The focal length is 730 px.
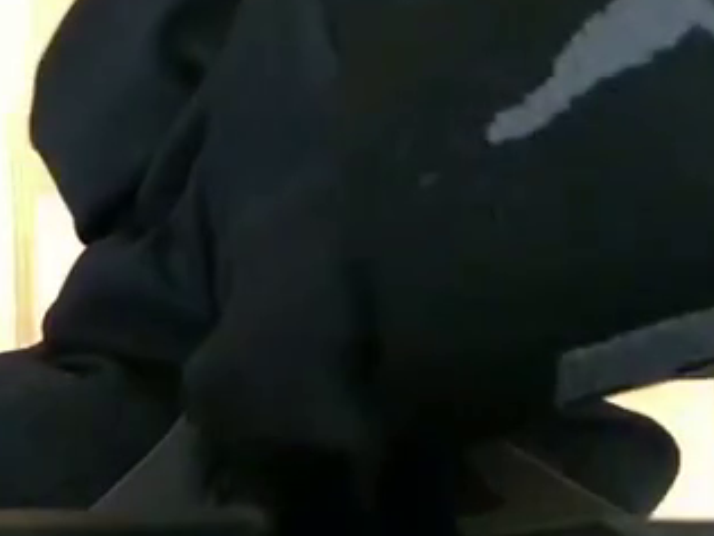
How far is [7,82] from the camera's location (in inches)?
9.30

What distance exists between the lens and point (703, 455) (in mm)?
252

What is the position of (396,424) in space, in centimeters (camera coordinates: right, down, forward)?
(0.4, 1.6, 7.5)

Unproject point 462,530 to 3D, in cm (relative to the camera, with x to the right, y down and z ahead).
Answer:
(0.8, 2.0, 5.9)

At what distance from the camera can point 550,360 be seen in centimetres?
7.5

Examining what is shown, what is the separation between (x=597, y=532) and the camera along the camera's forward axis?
4.2cm

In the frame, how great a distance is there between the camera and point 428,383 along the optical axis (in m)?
0.076

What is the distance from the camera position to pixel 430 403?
7.7 cm

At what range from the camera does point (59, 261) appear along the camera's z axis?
0.758 ft

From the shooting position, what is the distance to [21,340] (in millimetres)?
226

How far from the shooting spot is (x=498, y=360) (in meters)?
0.075

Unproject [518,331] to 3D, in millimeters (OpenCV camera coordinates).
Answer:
(15, 6, 73)
